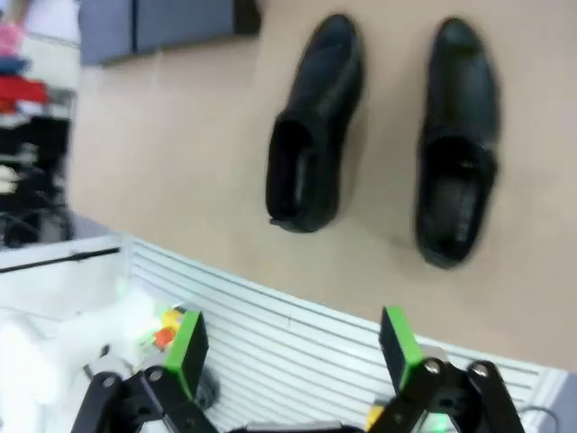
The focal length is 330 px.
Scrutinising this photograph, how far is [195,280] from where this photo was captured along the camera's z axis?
70.7cm

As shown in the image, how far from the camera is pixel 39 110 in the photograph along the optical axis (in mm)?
1430

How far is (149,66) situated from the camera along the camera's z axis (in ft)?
1.744

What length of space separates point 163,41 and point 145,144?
7.64 inches

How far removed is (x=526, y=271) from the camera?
0.300 m

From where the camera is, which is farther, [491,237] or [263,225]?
[263,225]

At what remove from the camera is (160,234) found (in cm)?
54.7

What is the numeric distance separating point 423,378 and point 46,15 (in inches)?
209.85

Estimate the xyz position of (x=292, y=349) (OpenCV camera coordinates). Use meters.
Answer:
(0.007, 0.248, 0.610)

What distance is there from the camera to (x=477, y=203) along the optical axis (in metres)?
0.259

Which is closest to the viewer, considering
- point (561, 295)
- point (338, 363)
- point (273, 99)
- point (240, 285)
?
point (561, 295)

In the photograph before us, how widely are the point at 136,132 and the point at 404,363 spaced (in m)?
0.605

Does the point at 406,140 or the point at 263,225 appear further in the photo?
the point at 263,225

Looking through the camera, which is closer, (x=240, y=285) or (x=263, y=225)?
(x=263, y=225)

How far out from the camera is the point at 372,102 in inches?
14.33

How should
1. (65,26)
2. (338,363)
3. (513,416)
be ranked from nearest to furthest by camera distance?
(513,416) < (338,363) < (65,26)

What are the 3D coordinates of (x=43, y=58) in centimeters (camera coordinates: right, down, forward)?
(-161.0, -108.2, 150.9)

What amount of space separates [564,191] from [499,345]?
197 mm

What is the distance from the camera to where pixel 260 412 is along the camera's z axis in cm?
67.0

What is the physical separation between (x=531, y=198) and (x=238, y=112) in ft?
1.307

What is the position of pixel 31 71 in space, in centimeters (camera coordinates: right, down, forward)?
(-158.8, -93.1, 140.0)

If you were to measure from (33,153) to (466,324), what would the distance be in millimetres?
1887

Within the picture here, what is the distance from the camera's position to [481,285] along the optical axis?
32.6cm
